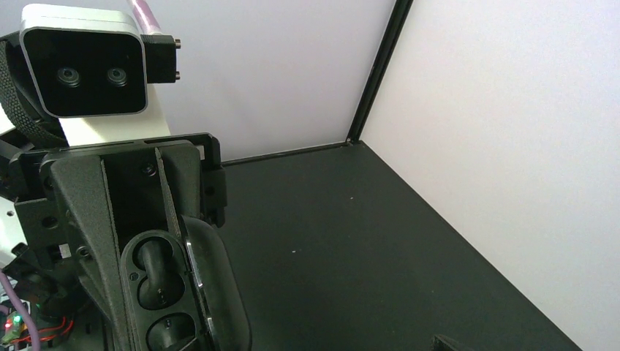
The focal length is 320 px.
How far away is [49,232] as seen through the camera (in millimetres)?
158

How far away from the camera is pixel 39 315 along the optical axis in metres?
0.41

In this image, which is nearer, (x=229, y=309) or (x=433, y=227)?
(x=229, y=309)

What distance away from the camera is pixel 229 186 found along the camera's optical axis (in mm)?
697

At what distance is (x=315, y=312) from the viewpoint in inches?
20.56

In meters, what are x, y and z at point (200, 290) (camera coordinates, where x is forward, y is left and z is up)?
(0.109, 0.036, -0.039)

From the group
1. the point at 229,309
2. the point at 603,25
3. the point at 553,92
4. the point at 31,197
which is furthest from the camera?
the point at 553,92

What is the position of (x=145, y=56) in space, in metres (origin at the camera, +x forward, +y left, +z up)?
(0.150, 0.077, 0.057)

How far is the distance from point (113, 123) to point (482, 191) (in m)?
0.73

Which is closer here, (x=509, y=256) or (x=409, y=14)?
(x=509, y=256)

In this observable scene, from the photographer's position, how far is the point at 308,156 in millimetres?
860

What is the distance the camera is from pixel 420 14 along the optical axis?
2.479 feet

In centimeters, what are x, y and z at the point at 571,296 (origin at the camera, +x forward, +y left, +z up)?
(59.1, -50.0, -22.6)

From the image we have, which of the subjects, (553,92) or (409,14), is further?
(409,14)

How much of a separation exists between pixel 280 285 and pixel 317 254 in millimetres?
103

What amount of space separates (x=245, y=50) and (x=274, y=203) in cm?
33.0

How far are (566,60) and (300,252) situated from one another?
579 mm

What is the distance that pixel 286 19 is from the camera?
666 millimetres

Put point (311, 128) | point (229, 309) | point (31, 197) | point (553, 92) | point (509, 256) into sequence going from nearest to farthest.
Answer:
point (229, 309), point (31, 197), point (553, 92), point (509, 256), point (311, 128)

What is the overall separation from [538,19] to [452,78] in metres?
0.19

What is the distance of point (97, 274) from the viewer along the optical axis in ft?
0.48

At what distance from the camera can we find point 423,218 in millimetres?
772

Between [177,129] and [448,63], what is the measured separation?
0.63 metres
